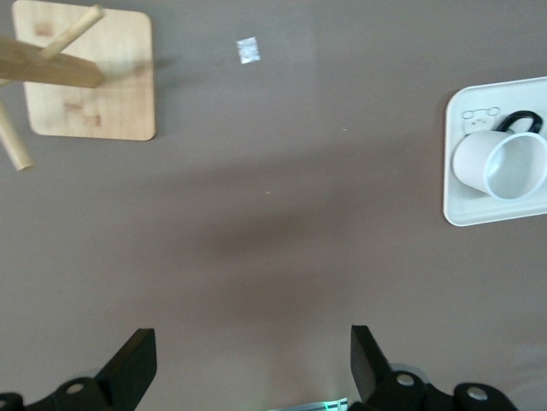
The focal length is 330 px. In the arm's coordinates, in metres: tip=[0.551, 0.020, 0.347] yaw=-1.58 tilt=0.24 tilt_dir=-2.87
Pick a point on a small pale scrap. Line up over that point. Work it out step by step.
Small pale scrap: at (249, 50)
Spot straight below the gripper: (252, 176)
Gap right in the picture ~ 0.001 m
Gap up in the picture ~ 0.172 m
Picture right, in the arm's axes = (cos(yaw), sin(yaw)) = (cos(-1.58), sin(-1.58)) = (-0.009, -1.000)
Picture up, in the arm's axes = (-sin(yaw), cos(yaw)) = (1.000, -0.009)
Move = gap right * picture right + gap up * picture up = 0.001 * (-0.009, -1.000) + 0.172 * (1.000, -0.009) = (0.172, -0.003) m
Goal = tip + move = (0.551, 0.020) + (0.172, -0.003) = (0.723, 0.017) m
Distance to move = sqrt(0.172**2 + (-0.003)**2) = 0.172 m
Already lined up (within 0.02 m)? 0.172 >= 0.02, so no
